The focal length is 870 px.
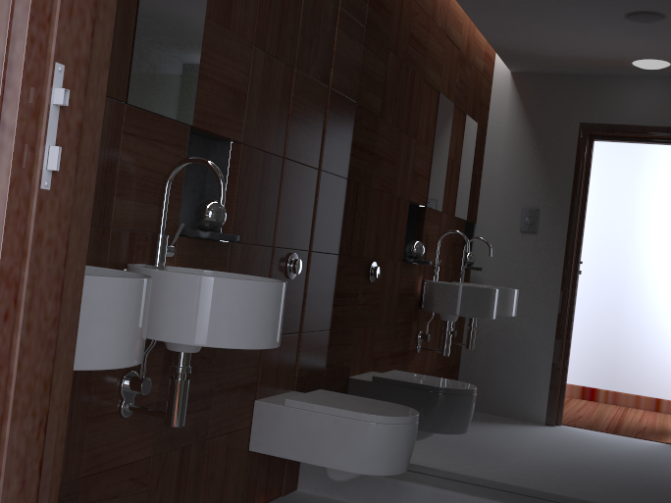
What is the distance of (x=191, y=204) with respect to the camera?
108 inches

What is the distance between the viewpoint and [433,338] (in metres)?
3.47

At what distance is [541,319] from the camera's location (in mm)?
3318

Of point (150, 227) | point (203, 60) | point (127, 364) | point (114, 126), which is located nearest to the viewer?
point (127, 364)

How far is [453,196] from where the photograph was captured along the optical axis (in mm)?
3464

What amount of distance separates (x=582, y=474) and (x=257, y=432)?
3.99 feet

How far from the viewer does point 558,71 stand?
10.9ft

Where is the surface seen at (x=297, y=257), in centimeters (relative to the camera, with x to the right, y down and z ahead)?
(-14, 2, 323)

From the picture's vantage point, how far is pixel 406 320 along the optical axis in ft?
11.5

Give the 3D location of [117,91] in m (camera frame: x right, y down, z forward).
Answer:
(-0.54, -0.40, 2.15)

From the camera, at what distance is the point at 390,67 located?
141 inches

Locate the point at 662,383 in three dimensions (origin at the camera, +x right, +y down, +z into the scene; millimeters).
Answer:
(1174, 476, 3151)

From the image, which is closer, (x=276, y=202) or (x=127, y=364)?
(x=127, y=364)

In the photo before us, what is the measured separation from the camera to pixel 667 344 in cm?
315

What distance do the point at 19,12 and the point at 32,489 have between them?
0.52 m

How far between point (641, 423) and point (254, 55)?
189 cm

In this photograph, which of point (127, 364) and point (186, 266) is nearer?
point (127, 364)

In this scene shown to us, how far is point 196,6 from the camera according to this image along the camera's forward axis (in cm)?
243

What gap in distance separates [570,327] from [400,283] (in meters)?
0.68

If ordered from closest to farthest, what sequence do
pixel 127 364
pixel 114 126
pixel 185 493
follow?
pixel 127 364, pixel 114 126, pixel 185 493

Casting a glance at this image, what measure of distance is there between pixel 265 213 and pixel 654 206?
142 cm

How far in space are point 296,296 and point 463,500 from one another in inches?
38.4

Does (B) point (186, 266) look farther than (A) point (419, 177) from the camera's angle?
No
